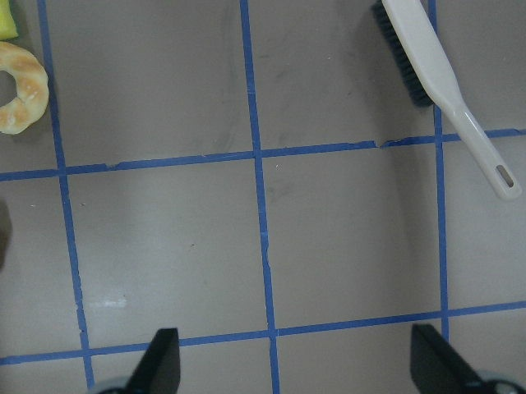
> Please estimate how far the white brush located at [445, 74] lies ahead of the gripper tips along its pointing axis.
11.5 in
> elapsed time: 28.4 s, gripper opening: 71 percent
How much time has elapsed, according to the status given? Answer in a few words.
28.4 seconds
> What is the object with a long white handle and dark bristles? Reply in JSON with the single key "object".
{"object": "brush"}
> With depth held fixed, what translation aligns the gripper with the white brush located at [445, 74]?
right: 7.7 in; up: 6.8 in
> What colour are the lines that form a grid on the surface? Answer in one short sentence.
The grid lines are dark blue.
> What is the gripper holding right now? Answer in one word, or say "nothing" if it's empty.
Nothing
